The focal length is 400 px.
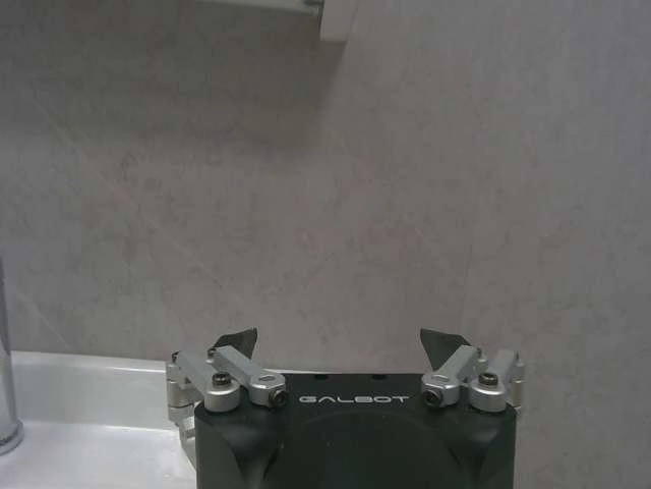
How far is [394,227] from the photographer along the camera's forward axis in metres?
0.432

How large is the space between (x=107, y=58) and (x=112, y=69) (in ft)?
0.037

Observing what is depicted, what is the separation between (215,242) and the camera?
1.382ft

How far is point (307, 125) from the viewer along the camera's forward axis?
0.407 metres

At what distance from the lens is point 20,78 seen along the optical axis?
0.384 m

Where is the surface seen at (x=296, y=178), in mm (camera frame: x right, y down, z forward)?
(-24, -72, 416)

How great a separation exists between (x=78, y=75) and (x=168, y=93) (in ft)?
0.287

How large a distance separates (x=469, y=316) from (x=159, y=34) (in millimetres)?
445

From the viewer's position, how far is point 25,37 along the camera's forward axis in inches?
14.89

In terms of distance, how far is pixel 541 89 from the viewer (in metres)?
0.416

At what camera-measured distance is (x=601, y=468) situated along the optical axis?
49.4 centimetres

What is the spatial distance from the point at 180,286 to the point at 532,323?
40.5 centimetres

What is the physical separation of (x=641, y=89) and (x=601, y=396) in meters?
0.358

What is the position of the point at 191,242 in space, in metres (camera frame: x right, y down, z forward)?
(-0.135, -0.005, 0.419)

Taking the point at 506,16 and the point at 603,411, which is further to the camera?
the point at 603,411

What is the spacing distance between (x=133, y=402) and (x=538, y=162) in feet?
1.676

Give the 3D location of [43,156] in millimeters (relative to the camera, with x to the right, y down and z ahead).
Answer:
(-279, -93, 396)

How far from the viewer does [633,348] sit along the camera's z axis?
1.540ft

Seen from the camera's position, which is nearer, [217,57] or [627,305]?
[217,57]

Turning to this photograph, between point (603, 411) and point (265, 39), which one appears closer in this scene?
point (265, 39)

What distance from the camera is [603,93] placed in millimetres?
420
